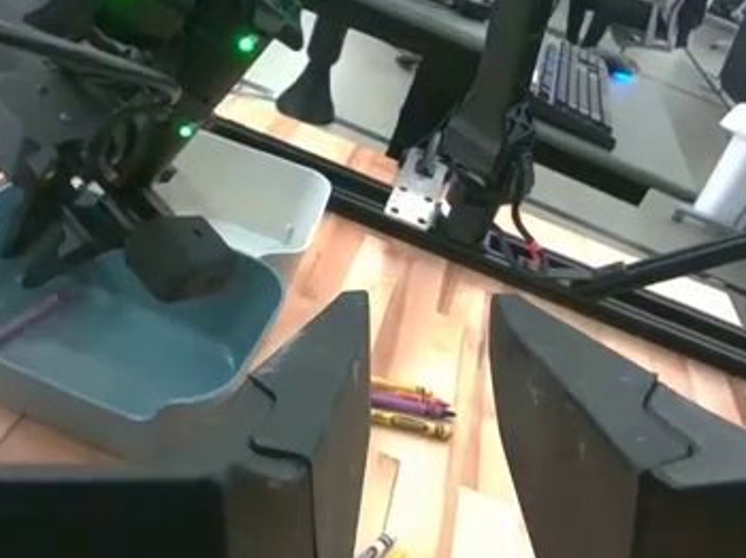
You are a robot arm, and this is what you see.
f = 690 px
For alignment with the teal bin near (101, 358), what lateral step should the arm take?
193 millimetres to the left.
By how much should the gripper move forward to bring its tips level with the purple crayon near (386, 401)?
334 millimetres.
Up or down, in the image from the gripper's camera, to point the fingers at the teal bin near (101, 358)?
Down.
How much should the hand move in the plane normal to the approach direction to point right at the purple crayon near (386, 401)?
1 millimetre to the right, 258 millimetres down.
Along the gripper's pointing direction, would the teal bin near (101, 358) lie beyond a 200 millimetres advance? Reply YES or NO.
YES.
